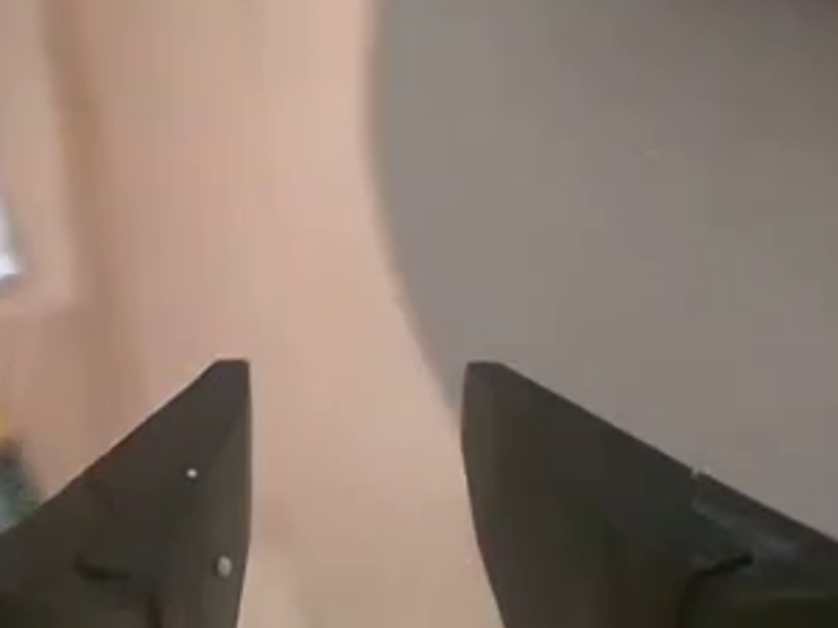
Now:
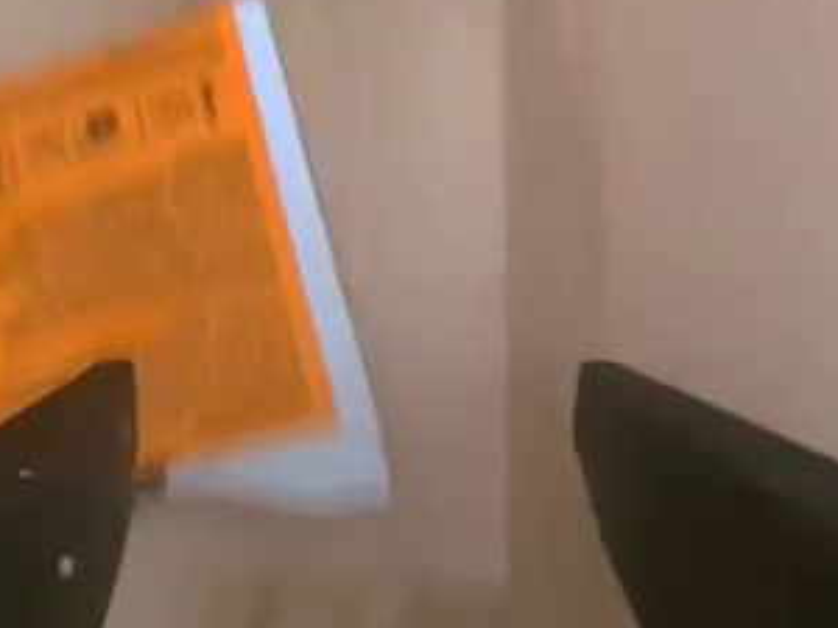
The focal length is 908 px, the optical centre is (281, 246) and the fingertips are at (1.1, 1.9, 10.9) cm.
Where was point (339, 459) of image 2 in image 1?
out of view
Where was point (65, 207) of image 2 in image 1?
out of view
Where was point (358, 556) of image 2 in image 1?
[19, 308]
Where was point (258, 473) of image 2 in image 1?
out of view
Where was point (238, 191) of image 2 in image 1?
out of view
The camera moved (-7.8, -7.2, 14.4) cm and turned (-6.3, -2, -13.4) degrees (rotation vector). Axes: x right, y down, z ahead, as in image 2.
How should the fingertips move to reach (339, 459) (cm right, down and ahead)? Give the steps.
Match in image 1: out of view, so can't triangulate
Estimated depth ≈ 12.6 cm
Right of the camera = (x - centre x) * depth / focal length = (339 - 281) * 12.6 / 908 = 0.8 cm
Down from the camera = (y - centre y) * depth / focal length = (459 - 246) * 12.6 / 908 = 3.0 cm
From the fingertips = (right, down, depth) - fingertips = (0.8, 3.0, 12.6) - (1.1, 1.9, 10.9) = (-0.3, 1.1, 1.7) cm
Would closing now pinch that exact spot? maybe
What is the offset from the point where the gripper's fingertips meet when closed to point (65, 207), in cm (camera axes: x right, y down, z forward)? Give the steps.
Match in image 1: out of view, so can't triangulate
Estimated depth ≈ 14.2 cm
Right of the camera = (x - centre x) * depth / focal length = (65 - 281) * 14.2 / 908 = -3.4 cm
Down from the camera = (y - centre y) * depth / focal length = (207 - 246) * 14.2 / 908 = -0.6 cm
From the fingertips = (right, down, depth) - fingertips = (-3.4, -0.6, 14.2) - (1.1, 1.9, 10.9) = (-4.5, -2.5, 3.3) cm
Would closing now pinch that exact spot? no
